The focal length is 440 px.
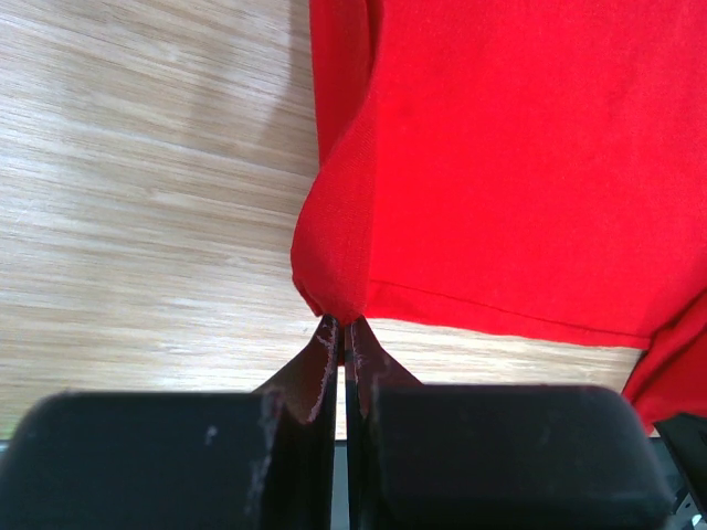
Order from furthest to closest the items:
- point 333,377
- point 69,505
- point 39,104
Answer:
point 39,104, point 333,377, point 69,505

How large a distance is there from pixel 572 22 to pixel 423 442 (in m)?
0.213

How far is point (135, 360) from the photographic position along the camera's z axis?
0.188m

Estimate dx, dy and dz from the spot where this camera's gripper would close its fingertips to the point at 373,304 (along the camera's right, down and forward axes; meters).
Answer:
(0.013, 0.000, 0.063)

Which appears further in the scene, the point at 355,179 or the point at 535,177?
the point at 535,177

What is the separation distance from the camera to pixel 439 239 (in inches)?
8.25

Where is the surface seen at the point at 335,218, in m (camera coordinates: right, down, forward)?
(-0.008, -0.020, 0.177)

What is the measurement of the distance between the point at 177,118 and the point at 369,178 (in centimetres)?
7.8

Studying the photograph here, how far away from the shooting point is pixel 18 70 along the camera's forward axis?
13.8 centimetres

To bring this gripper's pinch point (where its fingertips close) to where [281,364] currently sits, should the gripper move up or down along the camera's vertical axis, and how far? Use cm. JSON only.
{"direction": "down", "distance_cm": 2.9}

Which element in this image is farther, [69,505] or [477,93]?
[477,93]

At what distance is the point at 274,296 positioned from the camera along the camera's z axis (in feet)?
0.645

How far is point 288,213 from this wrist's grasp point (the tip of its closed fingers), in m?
0.059

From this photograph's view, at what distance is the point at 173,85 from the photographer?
0.152 m

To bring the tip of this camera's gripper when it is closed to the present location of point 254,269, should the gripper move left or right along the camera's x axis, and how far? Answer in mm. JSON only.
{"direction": "left", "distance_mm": 40}

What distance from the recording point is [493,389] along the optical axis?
34 millimetres

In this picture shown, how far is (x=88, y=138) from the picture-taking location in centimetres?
15.1

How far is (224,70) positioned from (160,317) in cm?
10.3

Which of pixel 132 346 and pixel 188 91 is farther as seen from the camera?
pixel 132 346

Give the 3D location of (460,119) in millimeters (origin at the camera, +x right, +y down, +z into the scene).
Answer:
(46, -64, 188)

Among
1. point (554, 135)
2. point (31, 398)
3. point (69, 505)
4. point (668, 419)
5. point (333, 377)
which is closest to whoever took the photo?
point (69, 505)

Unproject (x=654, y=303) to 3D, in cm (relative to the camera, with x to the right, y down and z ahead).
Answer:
(19.4, 2.3, 27.8)

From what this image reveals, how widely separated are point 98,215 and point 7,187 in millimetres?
29

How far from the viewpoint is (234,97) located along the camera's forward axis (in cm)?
16.0

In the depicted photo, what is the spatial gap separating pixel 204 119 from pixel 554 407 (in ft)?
0.522

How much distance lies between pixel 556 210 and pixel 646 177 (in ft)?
0.189

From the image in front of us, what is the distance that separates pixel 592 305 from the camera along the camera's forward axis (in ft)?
0.862
